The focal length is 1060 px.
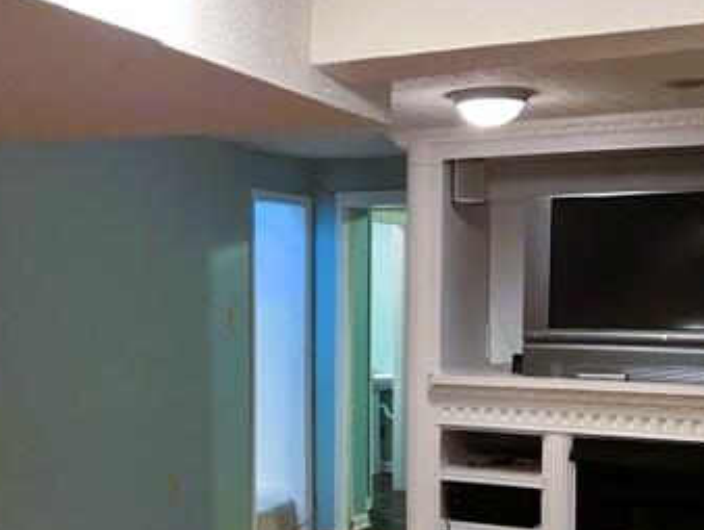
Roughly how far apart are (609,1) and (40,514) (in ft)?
10.4

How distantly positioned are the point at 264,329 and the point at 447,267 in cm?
181

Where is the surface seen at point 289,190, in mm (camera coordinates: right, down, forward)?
(-386, -455, 6585)

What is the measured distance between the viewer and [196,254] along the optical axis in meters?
5.58

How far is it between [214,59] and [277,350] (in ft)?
15.2

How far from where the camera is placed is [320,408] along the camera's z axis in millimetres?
6799

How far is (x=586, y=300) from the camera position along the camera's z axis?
507 cm

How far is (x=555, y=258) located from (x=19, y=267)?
247 centimetres

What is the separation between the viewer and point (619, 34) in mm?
2424

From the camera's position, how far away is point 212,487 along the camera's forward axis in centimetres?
569

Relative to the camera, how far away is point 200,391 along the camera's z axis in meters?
5.60

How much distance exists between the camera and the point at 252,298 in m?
6.15

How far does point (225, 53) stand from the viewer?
7.42 ft

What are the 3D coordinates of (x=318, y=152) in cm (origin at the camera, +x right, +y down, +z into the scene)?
(-20, -66, 639)

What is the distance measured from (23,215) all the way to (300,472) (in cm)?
309

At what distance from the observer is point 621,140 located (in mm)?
4904

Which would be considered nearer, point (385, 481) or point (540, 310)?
point (540, 310)

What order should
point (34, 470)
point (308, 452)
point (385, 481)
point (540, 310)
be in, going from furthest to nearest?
point (385, 481), point (308, 452), point (540, 310), point (34, 470)

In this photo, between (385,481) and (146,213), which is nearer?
(146,213)

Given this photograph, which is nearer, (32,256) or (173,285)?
(32,256)

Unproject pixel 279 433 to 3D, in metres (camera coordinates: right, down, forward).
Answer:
(-0.47, 1.09, 6.81)

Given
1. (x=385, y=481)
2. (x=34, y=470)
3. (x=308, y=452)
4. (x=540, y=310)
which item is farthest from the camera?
(x=385, y=481)

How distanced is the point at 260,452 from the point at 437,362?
2.02 meters
